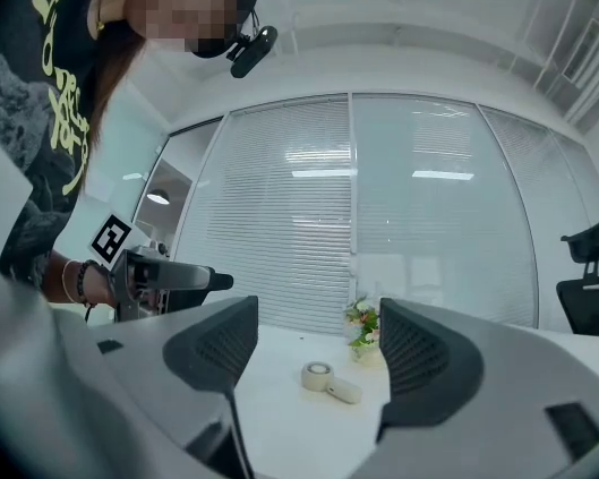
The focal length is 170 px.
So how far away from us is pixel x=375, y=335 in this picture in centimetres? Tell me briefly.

Estimated at 40.0 centimetres.

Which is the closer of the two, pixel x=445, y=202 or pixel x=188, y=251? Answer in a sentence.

It's pixel x=445, y=202.

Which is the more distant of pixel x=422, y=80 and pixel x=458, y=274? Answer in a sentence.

Pixel x=422, y=80 is farther.

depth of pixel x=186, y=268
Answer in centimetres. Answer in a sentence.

It's roughly 16.1 centimetres from the lens.

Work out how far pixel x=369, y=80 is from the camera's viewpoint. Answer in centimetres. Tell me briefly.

Roughly 95.4 centimetres from the viewpoint.

